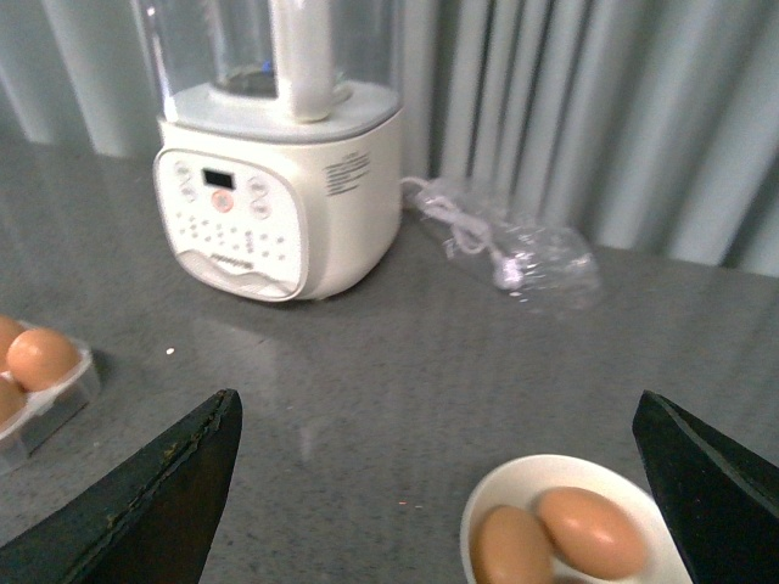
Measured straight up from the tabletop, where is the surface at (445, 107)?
Approximately 18.4 cm.
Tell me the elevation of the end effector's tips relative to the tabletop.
Approximately 23.3 cm.
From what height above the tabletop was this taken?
Approximately 30.6 cm.
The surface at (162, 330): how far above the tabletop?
Approximately 0.0 cm.
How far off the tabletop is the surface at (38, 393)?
Approximately 3.5 cm.
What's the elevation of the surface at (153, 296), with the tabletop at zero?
Approximately 0.0 cm.
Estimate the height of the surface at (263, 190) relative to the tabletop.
Approximately 15.5 cm.
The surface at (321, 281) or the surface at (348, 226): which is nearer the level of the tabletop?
The surface at (321, 281).
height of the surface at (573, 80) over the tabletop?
Approximately 23.0 cm.
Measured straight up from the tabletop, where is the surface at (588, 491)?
Approximately 4.2 cm.
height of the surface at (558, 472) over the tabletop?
Approximately 4.6 cm.
